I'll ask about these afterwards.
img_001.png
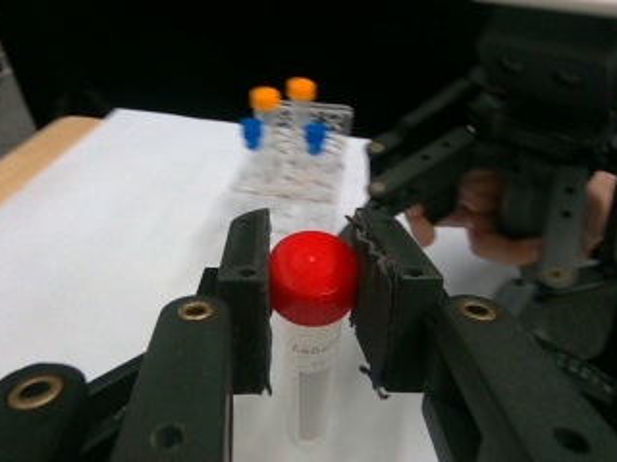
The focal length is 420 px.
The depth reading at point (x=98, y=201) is 41.4 centimeters.
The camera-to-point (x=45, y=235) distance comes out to 37.2 centimeters.
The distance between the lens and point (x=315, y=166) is 35.2 centimeters.
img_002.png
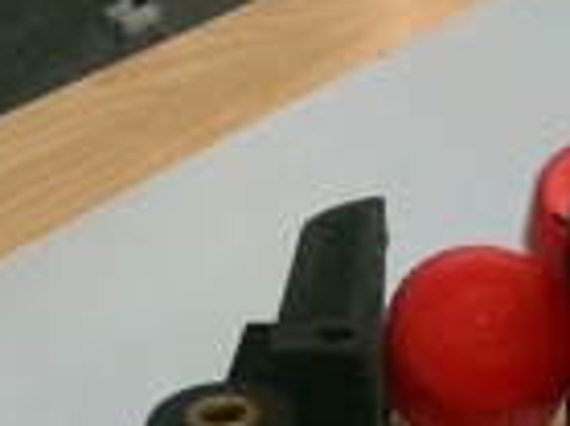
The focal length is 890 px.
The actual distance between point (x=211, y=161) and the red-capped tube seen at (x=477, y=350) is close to 24.5 centimeters.
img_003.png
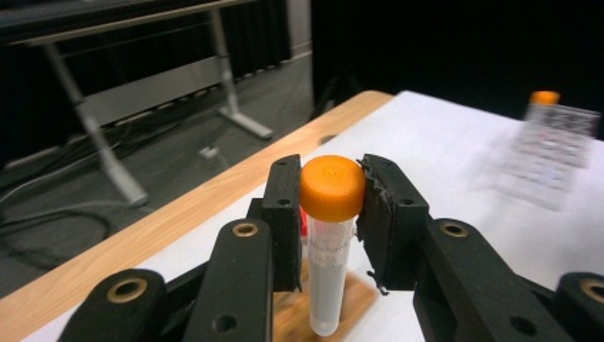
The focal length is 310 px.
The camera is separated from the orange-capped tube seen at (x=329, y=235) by 9.7 centimeters.
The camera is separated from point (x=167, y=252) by 37.7 centimeters.
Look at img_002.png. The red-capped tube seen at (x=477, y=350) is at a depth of 8.2 centimeters.
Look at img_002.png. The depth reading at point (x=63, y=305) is 27.9 centimeters.
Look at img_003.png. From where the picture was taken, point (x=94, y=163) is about 167.8 centimeters away.
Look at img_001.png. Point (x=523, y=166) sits 18.2 centimeters from the camera.
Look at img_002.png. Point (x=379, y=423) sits 8.0 centimeters from the camera.
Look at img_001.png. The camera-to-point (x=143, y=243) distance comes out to 37.1 centimeters.
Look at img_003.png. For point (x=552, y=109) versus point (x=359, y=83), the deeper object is point (x=359, y=83).
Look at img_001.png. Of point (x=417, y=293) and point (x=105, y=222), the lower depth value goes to point (x=417, y=293).
